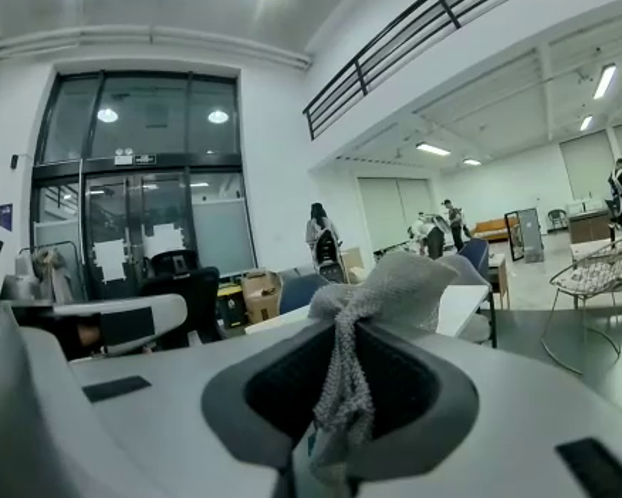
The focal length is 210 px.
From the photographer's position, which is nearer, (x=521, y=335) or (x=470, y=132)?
(x=521, y=335)

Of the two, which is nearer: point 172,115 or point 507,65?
point 507,65

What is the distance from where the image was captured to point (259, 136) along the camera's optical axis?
3.375m

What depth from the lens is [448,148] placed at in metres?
3.611

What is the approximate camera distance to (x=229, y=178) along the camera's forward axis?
11.221 feet

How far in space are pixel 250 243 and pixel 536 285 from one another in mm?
4403

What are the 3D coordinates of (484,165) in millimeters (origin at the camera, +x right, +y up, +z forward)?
(4653, 2155, 4294)

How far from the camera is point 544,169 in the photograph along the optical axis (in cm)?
303.1

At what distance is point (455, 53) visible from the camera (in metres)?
1.203

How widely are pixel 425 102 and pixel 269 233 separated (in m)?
2.884

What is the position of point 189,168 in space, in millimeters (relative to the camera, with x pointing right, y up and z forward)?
(-1946, 1196, 3071)

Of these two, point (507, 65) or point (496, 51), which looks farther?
point (507, 65)

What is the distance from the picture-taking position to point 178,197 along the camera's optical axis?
118.78 inches

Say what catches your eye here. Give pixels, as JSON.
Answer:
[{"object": "grey cloth", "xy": [377, 298]}]

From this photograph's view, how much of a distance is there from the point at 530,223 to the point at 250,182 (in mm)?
4990

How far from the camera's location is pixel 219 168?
331.2 cm

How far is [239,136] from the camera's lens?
3474 mm

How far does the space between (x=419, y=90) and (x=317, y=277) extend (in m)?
2.134
